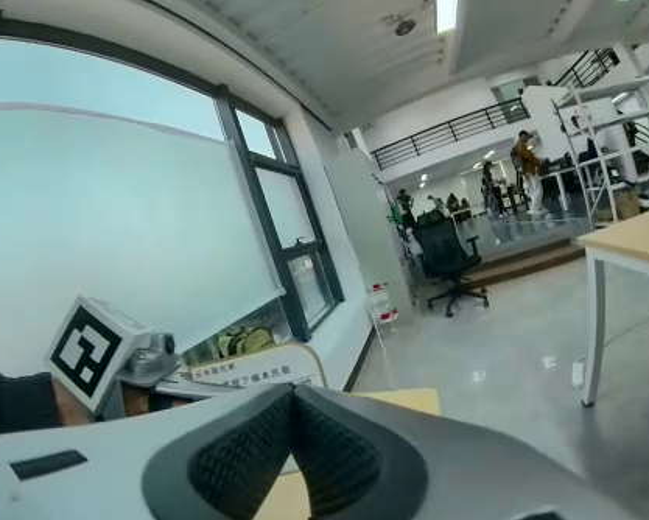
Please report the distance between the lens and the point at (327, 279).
251 cm
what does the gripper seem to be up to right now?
it's not clear, since the gripper doesn't seem to be holding anything.
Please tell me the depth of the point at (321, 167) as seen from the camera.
236 cm
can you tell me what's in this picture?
a tilted view past dark gripper fingers into a bright, open workspace with big windows, a black office chair, a light wood table and some people in the background.
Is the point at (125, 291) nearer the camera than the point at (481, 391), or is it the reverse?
the point at (125, 291)
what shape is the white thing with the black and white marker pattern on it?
a cube
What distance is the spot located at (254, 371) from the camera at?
18 cm
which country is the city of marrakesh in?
morocco
